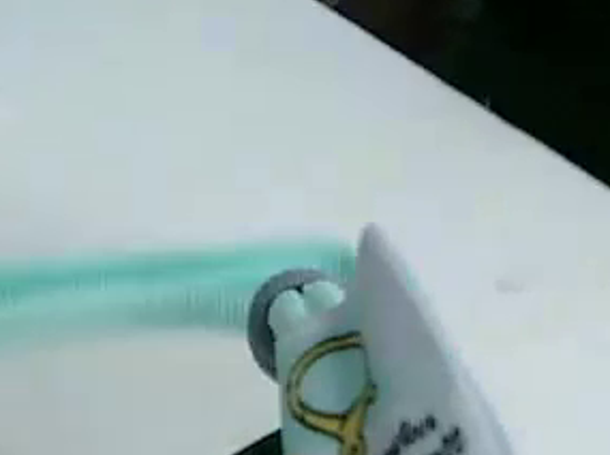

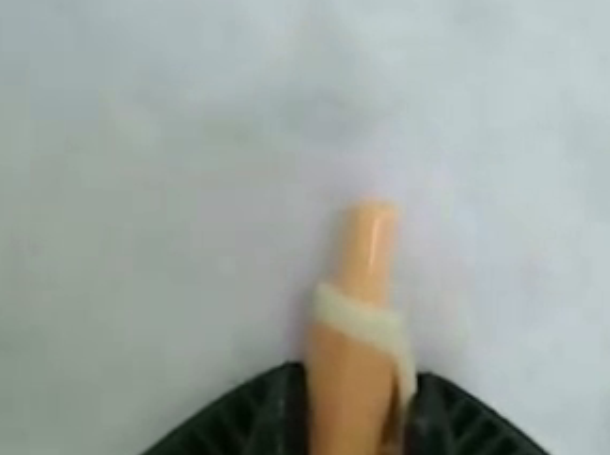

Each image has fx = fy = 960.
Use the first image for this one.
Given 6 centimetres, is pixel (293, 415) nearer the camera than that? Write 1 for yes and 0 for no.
0
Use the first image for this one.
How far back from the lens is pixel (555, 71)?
70.7 centimetres.
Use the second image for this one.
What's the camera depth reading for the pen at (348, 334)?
12.7 centimetres.
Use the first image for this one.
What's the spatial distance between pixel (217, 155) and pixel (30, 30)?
11.9 centimetres.
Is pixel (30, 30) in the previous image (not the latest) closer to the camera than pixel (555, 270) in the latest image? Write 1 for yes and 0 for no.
0
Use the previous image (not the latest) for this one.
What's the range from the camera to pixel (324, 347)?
12.3 centimetres.
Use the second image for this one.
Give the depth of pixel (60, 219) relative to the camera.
13.4 centimetres.
